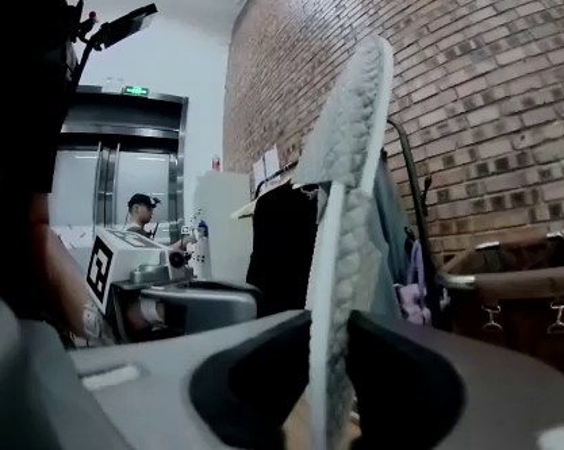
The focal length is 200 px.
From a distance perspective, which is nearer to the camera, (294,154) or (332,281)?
(332,281)

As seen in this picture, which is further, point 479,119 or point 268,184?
point 268,184

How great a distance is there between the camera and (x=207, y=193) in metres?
1.863

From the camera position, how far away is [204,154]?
2730mm

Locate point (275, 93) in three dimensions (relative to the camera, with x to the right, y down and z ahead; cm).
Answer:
(-10.1, -111.1, 158.2)

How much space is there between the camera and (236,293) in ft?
0.537

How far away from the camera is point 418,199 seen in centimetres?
47.9

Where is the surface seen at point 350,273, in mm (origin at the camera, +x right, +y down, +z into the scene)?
(32, 24, 93)

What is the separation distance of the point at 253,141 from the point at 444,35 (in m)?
1.744

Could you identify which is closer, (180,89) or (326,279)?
(326,279)

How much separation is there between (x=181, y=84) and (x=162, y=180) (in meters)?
1.418

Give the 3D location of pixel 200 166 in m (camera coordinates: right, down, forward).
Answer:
(-1.103, -0.756, 2.700)

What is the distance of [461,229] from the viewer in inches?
21.05

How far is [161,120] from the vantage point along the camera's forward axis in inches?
101.23

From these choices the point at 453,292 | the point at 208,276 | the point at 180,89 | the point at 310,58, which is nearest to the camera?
the point at 453,292

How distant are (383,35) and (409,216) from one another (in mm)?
923

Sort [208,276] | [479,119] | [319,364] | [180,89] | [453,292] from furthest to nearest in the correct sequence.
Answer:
1. [180,89]
2. [208,276]
3. [479,119]
4. [453,292]
5. [319,364]

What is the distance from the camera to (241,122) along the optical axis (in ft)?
7.304

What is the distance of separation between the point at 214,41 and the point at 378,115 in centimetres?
429.1

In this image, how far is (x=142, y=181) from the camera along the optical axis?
2523 millimetres

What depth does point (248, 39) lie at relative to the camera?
7.242ft

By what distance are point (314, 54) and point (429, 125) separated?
1023mm

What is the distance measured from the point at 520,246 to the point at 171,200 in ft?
10.447
